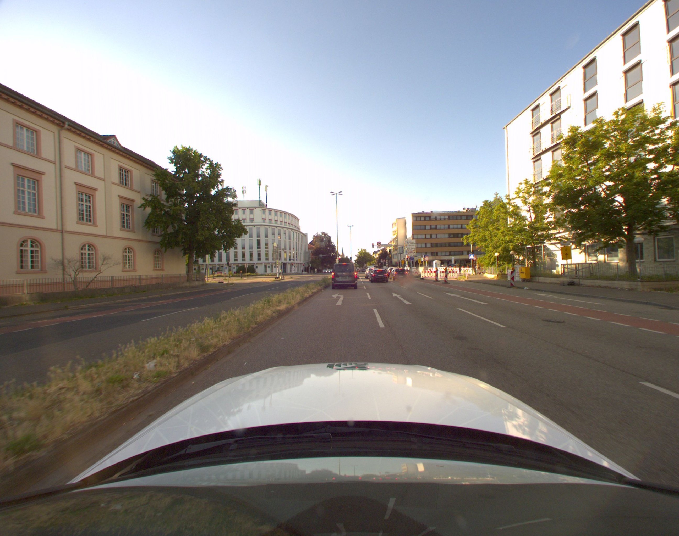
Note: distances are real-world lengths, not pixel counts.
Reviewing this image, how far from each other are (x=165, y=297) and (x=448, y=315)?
61.9 feet

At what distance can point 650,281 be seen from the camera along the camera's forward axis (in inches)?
514

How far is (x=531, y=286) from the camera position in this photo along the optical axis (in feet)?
57.9

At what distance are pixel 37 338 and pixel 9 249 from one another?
16.6 metres

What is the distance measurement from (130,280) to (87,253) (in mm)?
4184

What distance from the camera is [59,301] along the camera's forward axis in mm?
14777

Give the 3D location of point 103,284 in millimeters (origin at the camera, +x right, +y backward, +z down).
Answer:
(-20517, -21622, 1498)

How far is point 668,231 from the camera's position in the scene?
1631cm

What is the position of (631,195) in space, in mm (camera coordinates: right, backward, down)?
(14063, -12449, -3414)

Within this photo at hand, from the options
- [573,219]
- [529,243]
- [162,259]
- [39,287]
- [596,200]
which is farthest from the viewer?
[162,259]

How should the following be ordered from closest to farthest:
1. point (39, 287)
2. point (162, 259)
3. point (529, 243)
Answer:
point (39, 287) < point (529, 243) < point (162, 259)

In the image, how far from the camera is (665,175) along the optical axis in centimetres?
1187

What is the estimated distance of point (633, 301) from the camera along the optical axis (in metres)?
10.7

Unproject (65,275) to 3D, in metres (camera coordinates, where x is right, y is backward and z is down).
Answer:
(-20.69, -18.88, 0.68)

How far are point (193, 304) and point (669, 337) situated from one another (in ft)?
50.8

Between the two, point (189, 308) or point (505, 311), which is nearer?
point (505, 311)

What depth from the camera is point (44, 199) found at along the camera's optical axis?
17913mm

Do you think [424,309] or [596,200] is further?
[596,200]

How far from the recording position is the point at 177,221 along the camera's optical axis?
26301 millimetres

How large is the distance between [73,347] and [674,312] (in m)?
16.6

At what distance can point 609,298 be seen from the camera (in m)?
11.7

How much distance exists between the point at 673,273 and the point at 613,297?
9.86 metres
